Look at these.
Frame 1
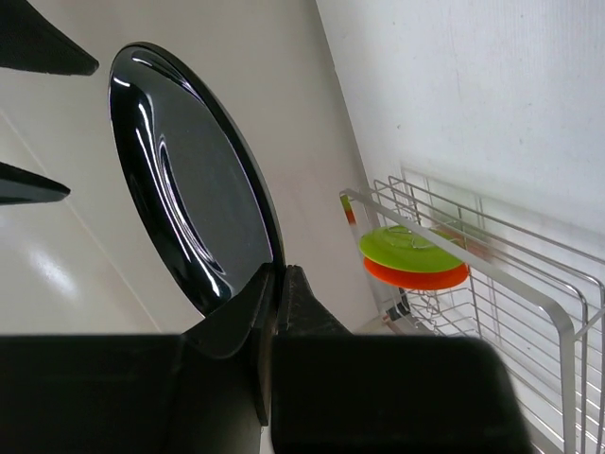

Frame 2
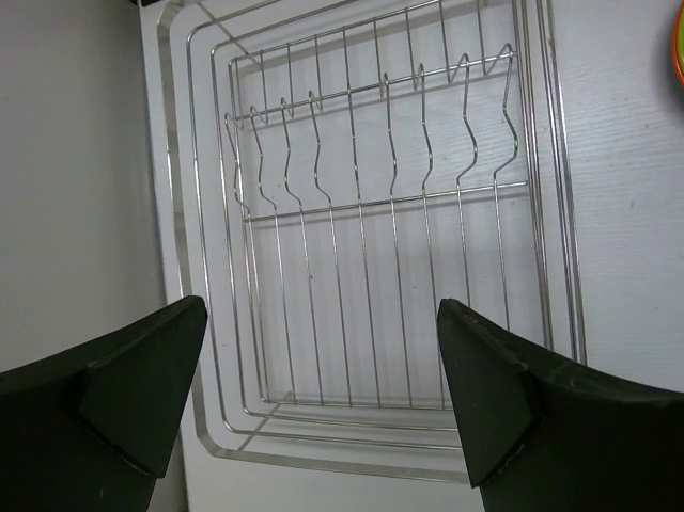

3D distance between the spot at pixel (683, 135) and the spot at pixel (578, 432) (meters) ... 0.37
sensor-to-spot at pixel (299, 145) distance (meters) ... 0.44
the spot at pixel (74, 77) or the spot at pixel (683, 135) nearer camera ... spot at pixel (683, 135)
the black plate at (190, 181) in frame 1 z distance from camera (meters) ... 0.19
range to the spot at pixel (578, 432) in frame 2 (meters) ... 0.06
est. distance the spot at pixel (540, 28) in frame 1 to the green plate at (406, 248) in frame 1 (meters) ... 0.29
